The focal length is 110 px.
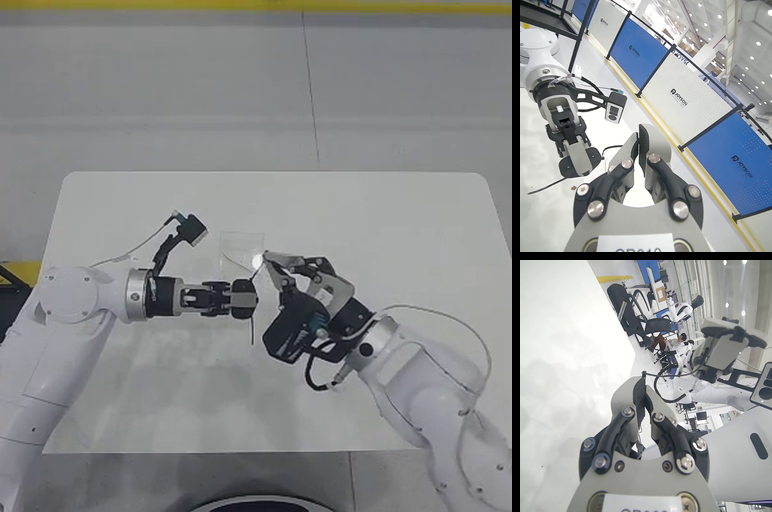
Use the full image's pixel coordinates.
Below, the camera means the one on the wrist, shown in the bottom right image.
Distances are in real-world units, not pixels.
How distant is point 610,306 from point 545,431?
572mm

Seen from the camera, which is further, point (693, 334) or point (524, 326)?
point (693, 334)

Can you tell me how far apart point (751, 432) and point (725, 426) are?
0.088 m

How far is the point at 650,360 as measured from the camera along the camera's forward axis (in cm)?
365.9

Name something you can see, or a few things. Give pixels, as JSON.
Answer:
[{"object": "thin black zip tie", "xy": [670, 375]}]

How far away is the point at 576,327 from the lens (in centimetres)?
31.0

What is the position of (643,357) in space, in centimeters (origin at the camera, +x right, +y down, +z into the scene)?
(-7.9, -78.6, 314.3)

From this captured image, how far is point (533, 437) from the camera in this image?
172 mm

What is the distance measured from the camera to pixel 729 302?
14.993 feet

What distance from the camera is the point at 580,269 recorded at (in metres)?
0.365

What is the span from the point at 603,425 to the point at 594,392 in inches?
3.96

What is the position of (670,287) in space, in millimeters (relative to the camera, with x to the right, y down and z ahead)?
(1085, -4485, 5022)

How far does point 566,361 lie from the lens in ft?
0.856

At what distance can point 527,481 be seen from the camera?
0.148m

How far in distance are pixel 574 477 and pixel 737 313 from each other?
6.619 m

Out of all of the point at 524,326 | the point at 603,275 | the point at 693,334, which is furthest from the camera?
the point at 693,334

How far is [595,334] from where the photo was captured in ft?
1.254

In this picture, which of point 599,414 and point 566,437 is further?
point 599,414
